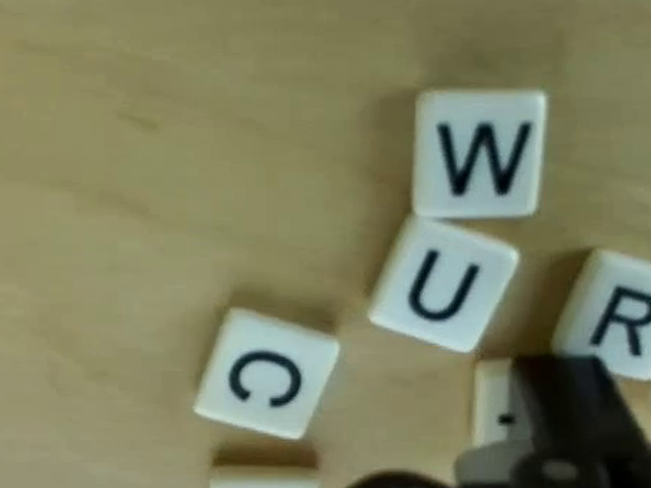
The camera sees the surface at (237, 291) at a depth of 162 millimeters.
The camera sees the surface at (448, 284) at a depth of 159 millimeters.
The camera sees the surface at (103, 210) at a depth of 155 millimeters.
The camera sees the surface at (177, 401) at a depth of 169 millimeters.
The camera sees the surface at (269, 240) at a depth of 159 millimeters.
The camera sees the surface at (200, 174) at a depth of 154 millimeters.
